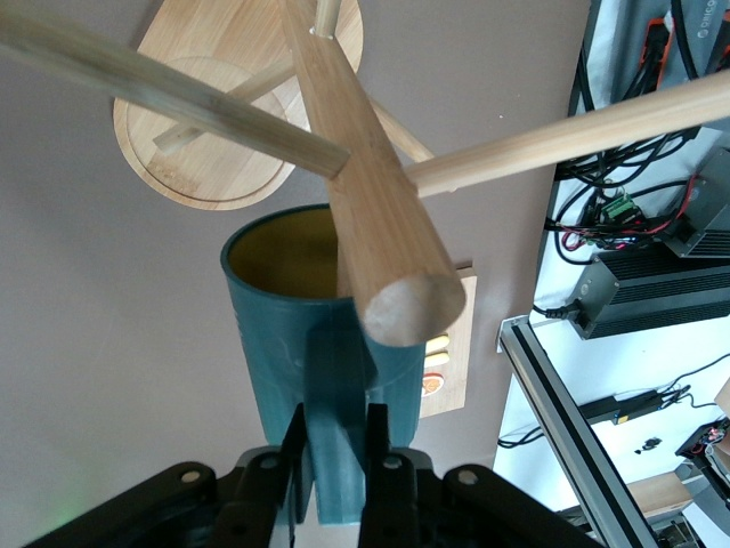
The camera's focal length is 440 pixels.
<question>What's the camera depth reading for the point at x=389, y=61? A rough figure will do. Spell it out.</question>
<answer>Thirty-four centimetres.</answer>
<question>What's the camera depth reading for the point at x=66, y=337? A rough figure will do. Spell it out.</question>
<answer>Forty-seven centimetres.</answer>
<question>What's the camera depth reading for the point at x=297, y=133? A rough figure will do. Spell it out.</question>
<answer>Eleven centimetres.</answer>
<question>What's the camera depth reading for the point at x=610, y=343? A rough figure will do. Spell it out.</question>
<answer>Seventy-five centimetres.</answer>
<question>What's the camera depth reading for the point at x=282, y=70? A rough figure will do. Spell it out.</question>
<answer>Twenty-two centimetres.</answer>
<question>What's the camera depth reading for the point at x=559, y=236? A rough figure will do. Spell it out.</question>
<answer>Fifty-four centimetres.</answer>
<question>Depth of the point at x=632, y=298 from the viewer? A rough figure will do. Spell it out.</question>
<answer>Fifty-six centimetres.</answer>
